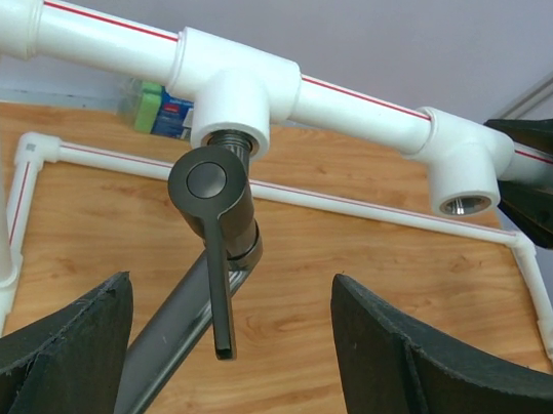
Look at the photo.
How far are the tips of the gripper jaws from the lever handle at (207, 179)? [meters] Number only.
0.040

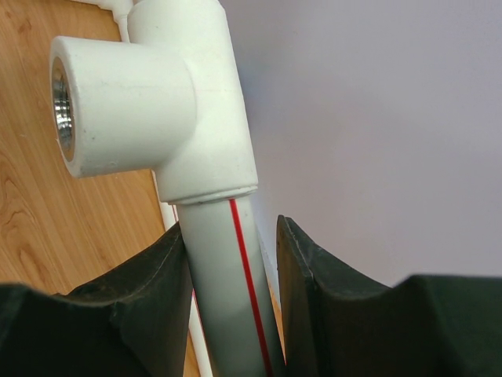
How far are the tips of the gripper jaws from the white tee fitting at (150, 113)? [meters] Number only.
0.073

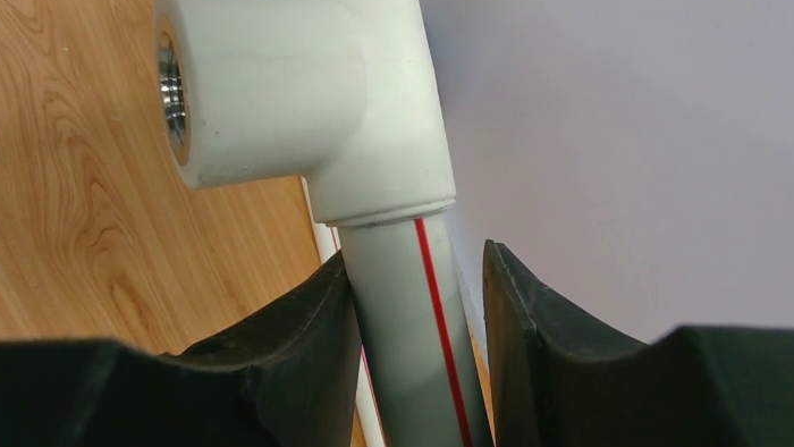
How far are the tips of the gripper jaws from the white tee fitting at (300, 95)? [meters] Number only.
0.073

